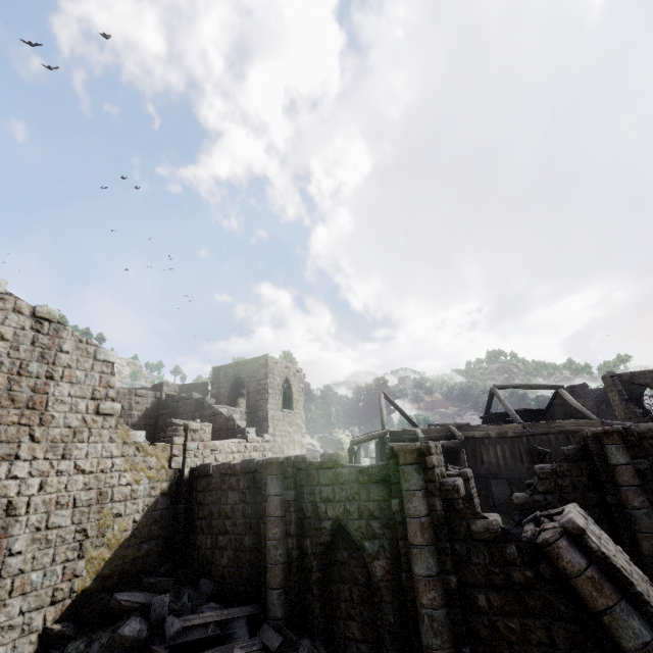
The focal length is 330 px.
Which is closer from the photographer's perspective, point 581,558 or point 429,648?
point 581,558

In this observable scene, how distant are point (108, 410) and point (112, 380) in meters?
1.13

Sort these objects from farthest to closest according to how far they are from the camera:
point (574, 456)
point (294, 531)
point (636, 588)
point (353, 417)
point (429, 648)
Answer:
point (353, 417) → point (574, 456) → point (294, 531) → point (429, 648) → point (636, 588)

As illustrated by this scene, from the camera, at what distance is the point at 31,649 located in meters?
8.56

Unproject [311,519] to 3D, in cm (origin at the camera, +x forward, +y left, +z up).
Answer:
(1025, 46, -607)

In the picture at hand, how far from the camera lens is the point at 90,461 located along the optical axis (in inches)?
425

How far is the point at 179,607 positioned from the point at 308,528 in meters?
4.46

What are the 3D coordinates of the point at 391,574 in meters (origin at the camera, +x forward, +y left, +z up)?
(8.70, -1.73, -6.62)

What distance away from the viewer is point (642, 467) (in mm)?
10289

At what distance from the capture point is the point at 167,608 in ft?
31.1

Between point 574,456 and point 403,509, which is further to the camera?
point 574,456

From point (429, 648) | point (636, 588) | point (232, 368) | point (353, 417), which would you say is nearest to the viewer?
point (636, 588)

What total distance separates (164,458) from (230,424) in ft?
21.7

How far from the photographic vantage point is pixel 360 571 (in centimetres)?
935

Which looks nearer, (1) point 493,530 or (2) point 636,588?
(2) point 636,588

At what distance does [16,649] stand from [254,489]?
6.74 metres

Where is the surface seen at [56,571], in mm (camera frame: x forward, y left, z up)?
(9383, 7755, -7052)

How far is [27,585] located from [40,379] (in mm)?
5582

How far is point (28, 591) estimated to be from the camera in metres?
8.78

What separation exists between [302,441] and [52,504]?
21183 millimetres

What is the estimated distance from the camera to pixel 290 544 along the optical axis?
33.2 feet

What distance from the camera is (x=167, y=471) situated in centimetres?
1291

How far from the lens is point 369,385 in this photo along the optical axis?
69.0 metres
